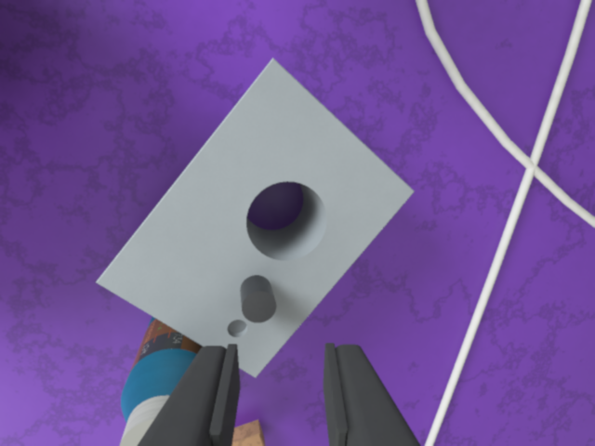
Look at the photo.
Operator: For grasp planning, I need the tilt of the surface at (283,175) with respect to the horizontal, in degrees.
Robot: 0
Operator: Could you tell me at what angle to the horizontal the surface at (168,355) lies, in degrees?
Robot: 90
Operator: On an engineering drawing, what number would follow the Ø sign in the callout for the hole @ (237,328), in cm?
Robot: 1.0
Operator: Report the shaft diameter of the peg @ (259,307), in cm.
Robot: 1.5
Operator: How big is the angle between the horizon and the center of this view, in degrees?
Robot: 72
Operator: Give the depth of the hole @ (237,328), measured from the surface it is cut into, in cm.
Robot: 0.4
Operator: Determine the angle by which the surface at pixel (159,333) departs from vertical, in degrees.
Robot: 0
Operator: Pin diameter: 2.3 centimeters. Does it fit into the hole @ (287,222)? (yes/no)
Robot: Yes
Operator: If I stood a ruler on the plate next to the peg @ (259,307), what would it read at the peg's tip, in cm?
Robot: 1.8
